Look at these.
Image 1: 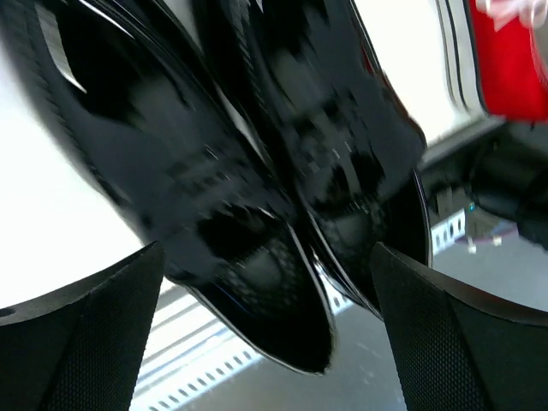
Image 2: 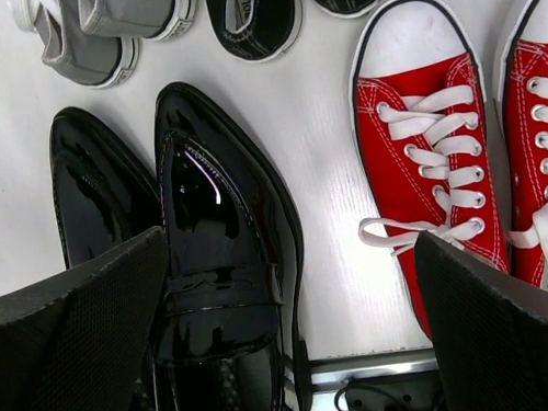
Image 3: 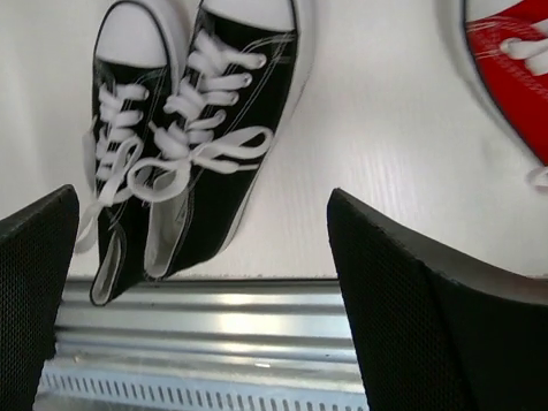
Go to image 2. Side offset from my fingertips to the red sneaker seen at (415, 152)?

It comes to 3.0 in to the right.

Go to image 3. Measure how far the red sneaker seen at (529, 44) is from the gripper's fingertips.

Around 8.3 in, I'd say.

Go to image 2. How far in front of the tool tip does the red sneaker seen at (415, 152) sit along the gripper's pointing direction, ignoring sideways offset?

4.2 in.

